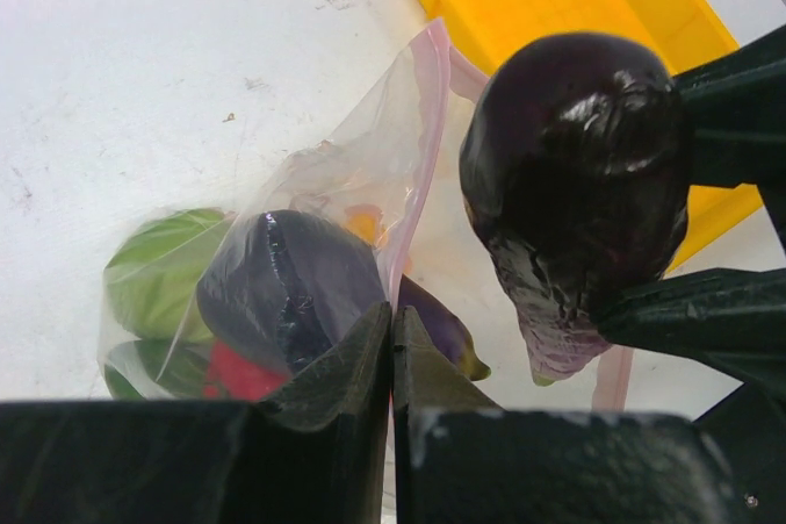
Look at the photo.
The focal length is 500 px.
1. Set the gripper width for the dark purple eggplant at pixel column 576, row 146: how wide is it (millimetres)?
38 mm or so.
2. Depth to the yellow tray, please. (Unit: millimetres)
508 mm or so.
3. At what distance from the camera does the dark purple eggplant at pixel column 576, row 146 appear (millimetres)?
About 75 mm.
